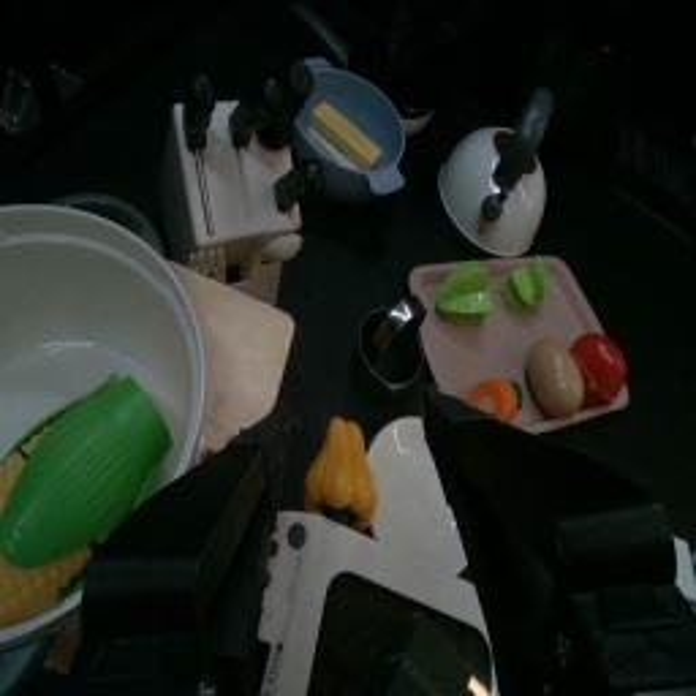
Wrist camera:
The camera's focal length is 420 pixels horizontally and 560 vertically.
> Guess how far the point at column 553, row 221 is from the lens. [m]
0.544
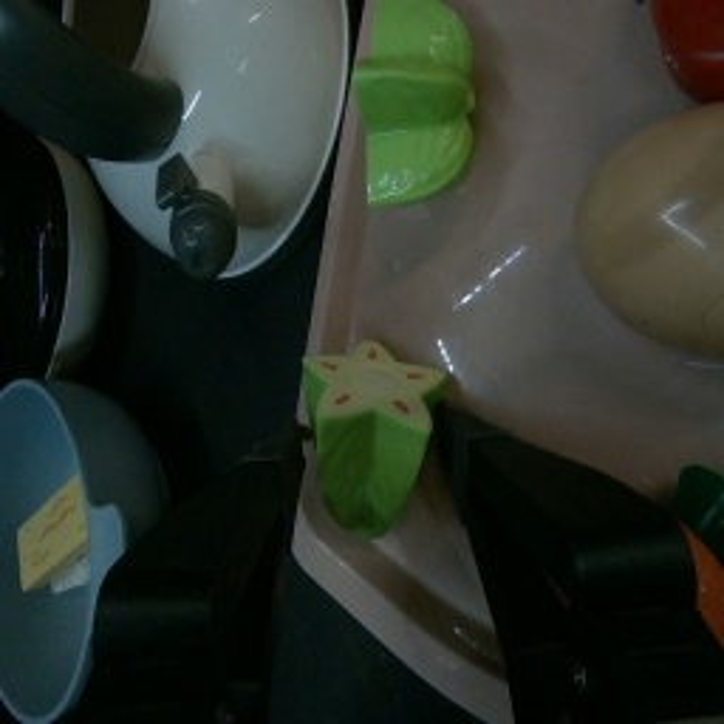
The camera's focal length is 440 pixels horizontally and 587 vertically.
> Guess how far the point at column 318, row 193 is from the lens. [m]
0.180
